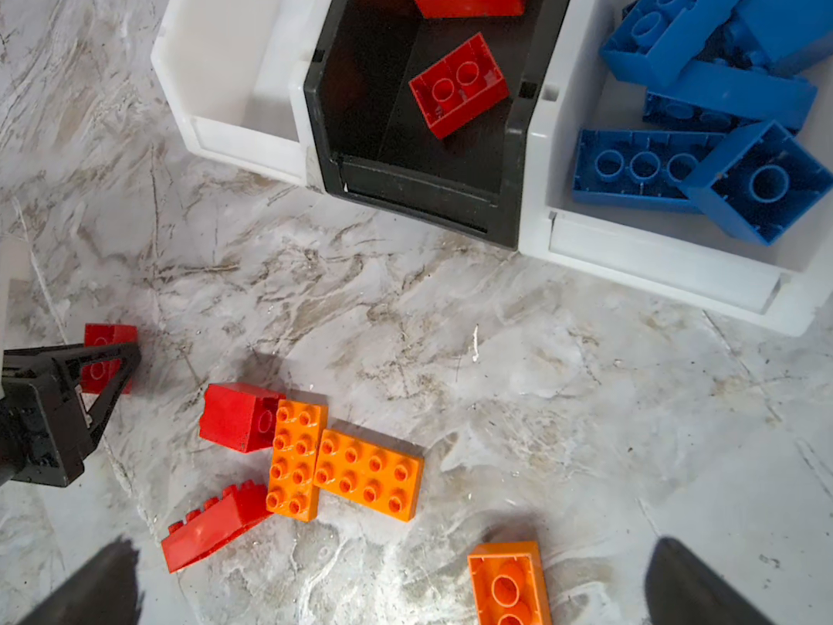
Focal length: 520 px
[request] Scanning the photo from its right edge to its left, does the centre come before or after the blue lego at [632, 166]? Return JSON.
[reply] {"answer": "after"}
[request] To fix the centring error on the blue lego at [632, 166], should the camera be rotated right or left? Return JSON.
[reply] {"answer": "right"}
